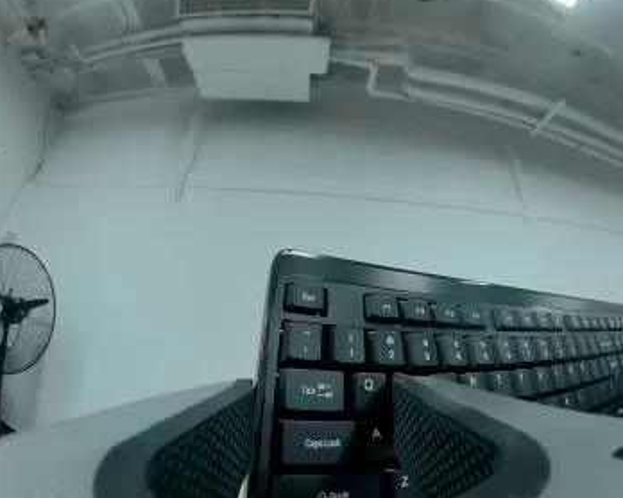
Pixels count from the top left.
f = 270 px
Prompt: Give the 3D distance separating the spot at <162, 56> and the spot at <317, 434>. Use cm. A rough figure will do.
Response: Somewhere around 120 cm.

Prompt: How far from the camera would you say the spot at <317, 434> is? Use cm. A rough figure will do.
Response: It's 9 cm away.

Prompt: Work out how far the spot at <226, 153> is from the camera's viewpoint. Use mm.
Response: Approximately 871 mm.

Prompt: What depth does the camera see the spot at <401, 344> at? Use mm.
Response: 105 mm or so.

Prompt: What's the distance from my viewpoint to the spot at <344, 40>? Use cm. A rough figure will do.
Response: It's roughly 93 cm from the lens.

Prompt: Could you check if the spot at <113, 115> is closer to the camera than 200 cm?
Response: yes

